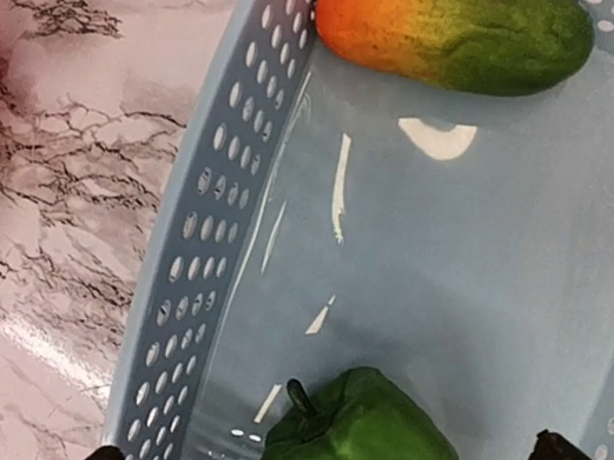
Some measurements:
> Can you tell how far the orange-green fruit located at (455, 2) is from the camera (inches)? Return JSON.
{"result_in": 6.3}
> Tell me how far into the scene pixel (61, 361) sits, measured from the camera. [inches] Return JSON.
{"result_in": 8.9}
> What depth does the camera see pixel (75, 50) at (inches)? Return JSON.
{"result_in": 9.2}
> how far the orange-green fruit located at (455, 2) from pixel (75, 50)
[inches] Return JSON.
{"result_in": 7.9}
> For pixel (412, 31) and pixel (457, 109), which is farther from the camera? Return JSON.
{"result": "pixel (457, 109)"}
